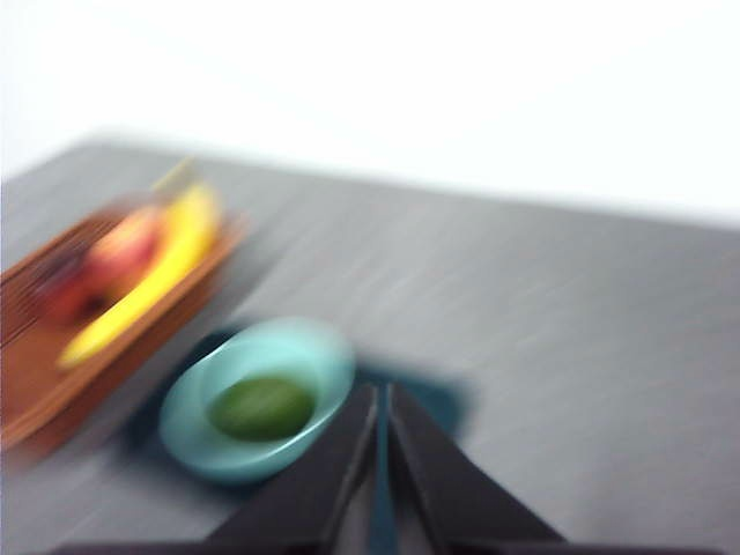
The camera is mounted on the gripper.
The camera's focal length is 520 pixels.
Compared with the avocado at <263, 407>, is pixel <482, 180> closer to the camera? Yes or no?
no
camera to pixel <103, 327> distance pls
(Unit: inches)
~18.5 inches
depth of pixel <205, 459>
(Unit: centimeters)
~38.5 centimeters
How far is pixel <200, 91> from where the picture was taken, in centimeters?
~81.8 centimeters
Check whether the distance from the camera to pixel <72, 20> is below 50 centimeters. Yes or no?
no
